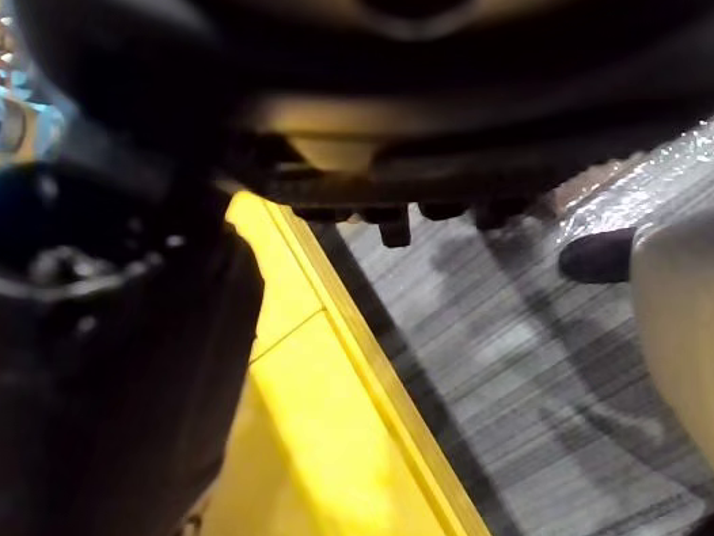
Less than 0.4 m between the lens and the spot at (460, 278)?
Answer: nope
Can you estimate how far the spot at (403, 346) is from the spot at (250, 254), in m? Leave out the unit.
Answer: 0.657
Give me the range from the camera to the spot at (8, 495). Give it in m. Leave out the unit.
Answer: 0.041
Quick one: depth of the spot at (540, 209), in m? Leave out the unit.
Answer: 0.608
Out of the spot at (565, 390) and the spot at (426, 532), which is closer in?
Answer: spot at (426, 532)
